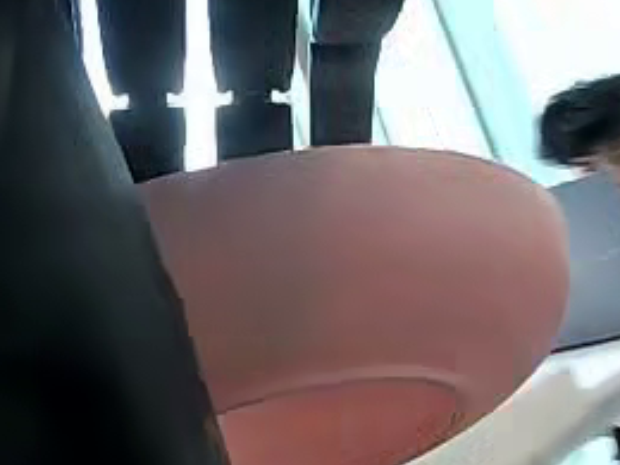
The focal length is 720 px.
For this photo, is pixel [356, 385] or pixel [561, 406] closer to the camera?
Pixel [356, 385]
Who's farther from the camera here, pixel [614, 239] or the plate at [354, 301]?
Pixel [614, 239]
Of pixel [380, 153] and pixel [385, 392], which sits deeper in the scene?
Pixel [385, 392]
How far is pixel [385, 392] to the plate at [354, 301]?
0.029 metres
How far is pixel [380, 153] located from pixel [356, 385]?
0.040 metres
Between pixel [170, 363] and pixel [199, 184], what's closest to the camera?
Pixel [170, 363]
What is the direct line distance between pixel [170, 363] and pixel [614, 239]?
1.081 metres
